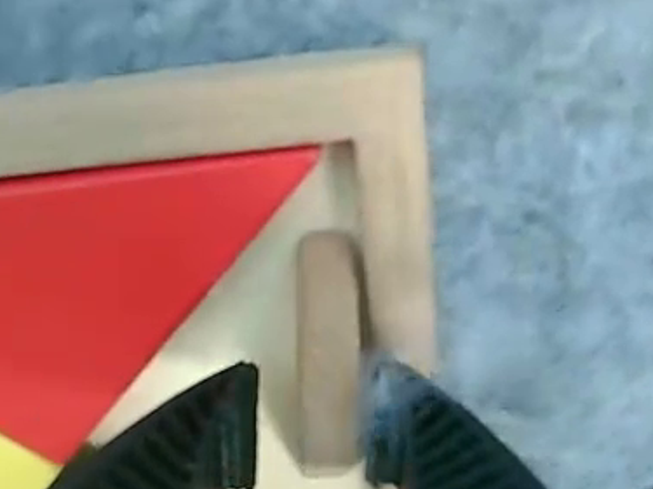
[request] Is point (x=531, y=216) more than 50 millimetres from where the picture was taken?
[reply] Yes.
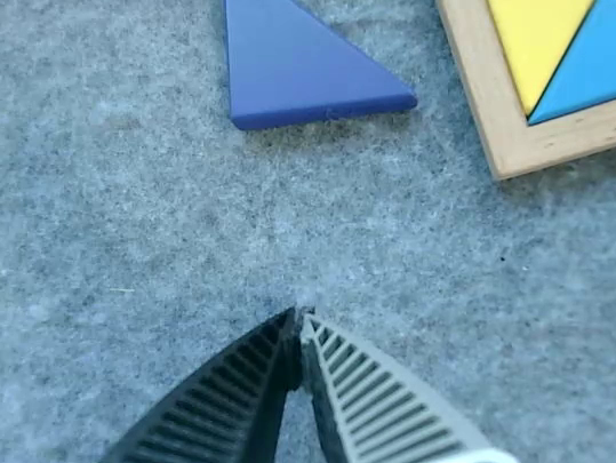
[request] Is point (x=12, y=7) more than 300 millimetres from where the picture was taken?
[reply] No.
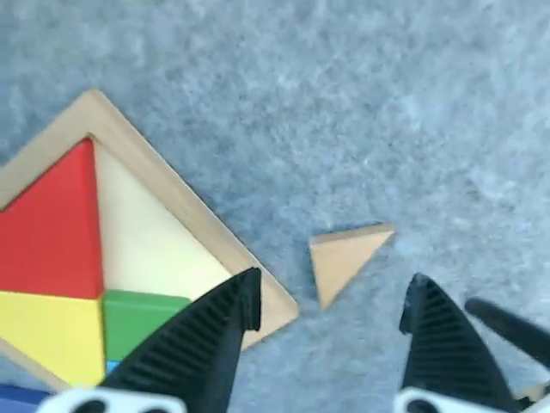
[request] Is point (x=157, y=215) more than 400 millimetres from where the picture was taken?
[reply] No.
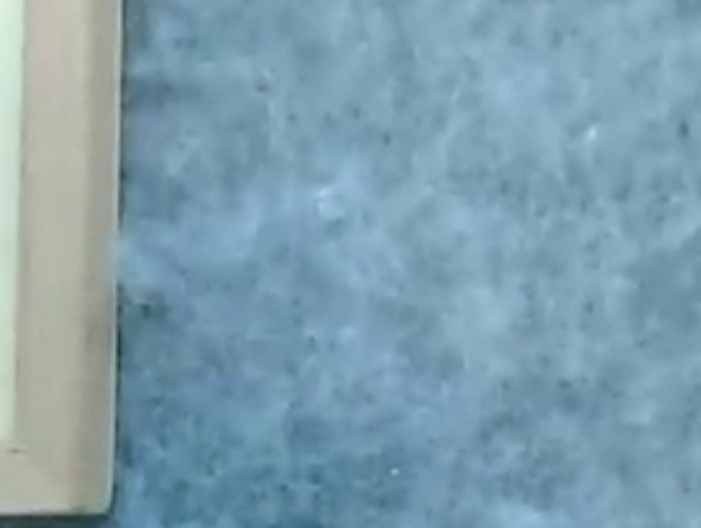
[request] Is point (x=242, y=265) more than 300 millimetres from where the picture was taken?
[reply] No.
